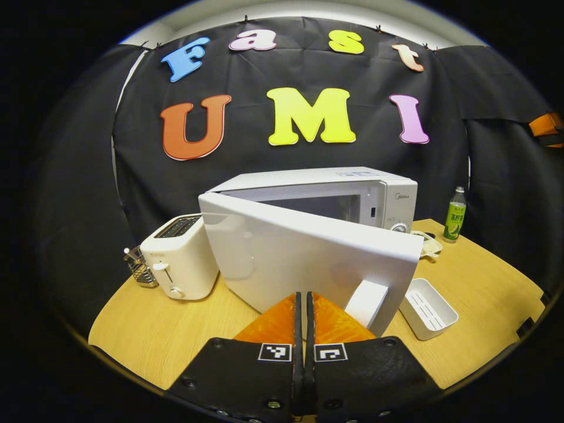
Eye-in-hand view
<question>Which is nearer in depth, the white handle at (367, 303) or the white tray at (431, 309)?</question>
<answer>the white handle</answer>
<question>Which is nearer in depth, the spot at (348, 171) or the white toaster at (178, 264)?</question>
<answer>the white toaster at (178, 264)</answer>
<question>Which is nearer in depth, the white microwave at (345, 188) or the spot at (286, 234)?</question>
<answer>the spot at (286, 234)</answer>
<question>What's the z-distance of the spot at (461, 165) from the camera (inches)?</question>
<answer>23.6 inches</answer>
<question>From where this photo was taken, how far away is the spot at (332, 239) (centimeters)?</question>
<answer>12.9 centimeters</answer>
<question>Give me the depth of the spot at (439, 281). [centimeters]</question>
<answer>29.0 centimeters</answer>
